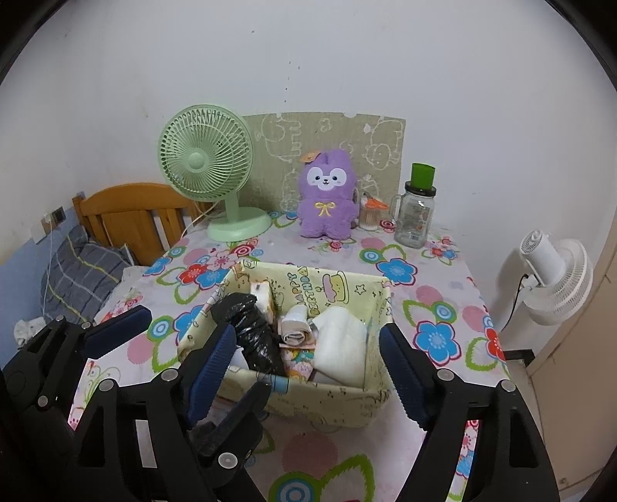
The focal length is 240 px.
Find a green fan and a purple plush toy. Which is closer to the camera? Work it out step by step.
Green fan: at (204, 145), depth ≈ 38.0 cm
Purple plush toy: at (326, 182), depth ≈ 51.4 cm
Comparison: 38.0 < 51.4
Answer: green fan
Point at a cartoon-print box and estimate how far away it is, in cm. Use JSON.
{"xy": [318, 288], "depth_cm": 29.7}
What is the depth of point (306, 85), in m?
0.466
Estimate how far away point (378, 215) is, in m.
0.554
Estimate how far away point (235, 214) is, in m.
0.578
